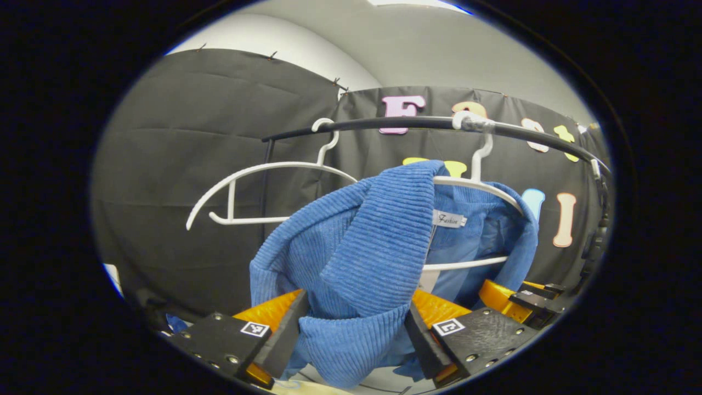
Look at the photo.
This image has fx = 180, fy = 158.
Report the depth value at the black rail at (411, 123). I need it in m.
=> 0.198 m
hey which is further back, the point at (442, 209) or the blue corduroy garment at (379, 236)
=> the point at (442, 209)
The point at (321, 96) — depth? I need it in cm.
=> 108.2 cm
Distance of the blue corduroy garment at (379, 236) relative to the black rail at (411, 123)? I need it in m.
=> 0.180 m
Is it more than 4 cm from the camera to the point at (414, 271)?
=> yes
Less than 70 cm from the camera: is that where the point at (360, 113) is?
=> no
